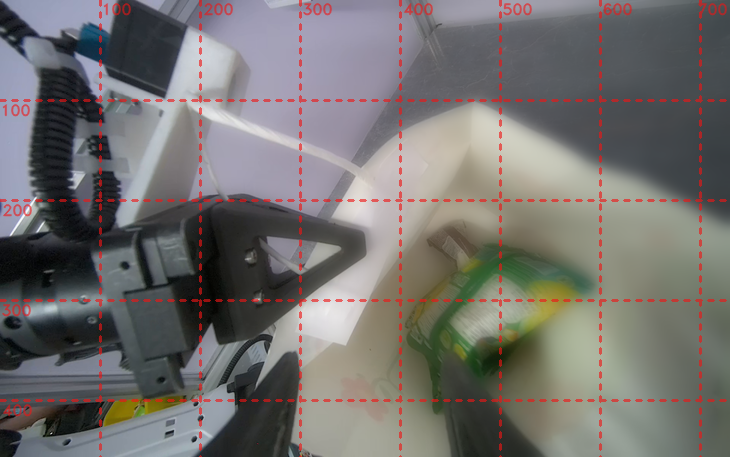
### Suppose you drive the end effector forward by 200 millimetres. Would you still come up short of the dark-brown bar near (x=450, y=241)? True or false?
True.

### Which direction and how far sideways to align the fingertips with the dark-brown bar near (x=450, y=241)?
My estimate is 116 millimetres to the right.

